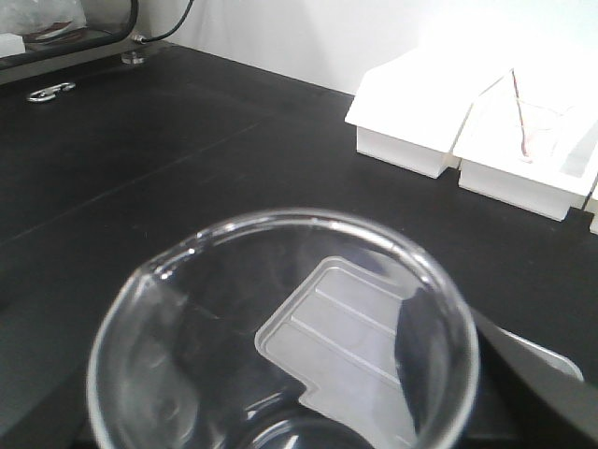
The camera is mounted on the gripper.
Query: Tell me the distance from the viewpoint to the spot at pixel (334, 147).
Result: Around 71.2cm.
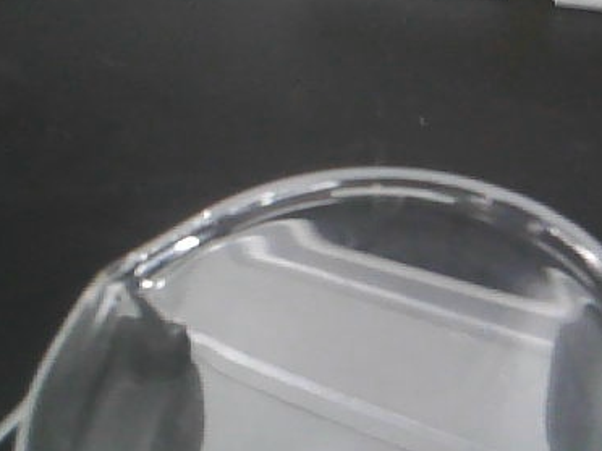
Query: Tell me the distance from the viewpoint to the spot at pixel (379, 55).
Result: Around 39.2cm.
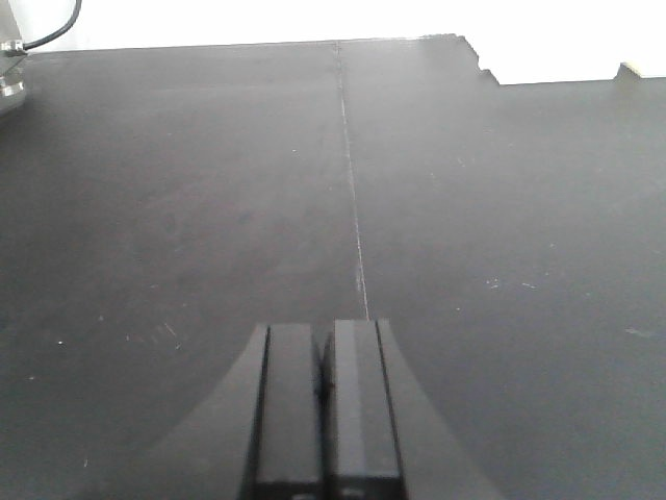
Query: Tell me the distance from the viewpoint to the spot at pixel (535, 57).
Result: Around 56.7cm.
